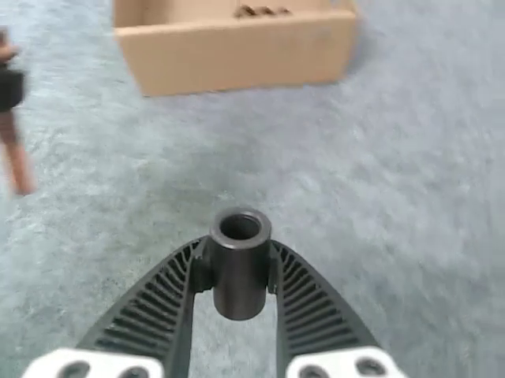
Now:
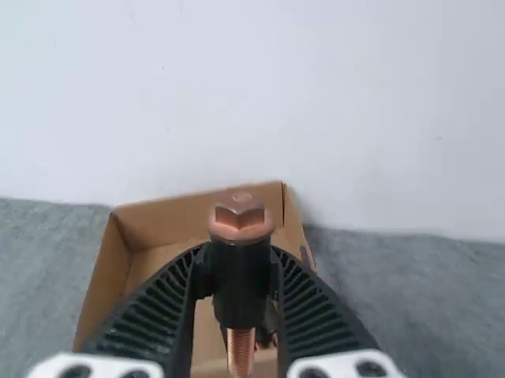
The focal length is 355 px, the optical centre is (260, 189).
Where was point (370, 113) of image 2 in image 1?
out of view
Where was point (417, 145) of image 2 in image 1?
out of view
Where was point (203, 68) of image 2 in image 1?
out of view
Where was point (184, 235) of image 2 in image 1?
out of view
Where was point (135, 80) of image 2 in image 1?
out of view
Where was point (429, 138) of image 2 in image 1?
out of view
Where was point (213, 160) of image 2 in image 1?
out of view
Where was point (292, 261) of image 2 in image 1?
on the gripper
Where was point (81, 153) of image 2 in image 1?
out of view
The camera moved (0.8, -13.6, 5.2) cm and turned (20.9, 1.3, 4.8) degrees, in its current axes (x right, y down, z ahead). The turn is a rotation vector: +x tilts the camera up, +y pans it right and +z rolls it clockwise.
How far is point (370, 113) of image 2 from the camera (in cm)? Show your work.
Same point in image 1: out of view, so can't triangulate
Depth: about 33.7 cm
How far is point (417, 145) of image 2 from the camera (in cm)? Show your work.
Same point in image 1: out of view, so can't triangulate
Depth: about 34.9 cm
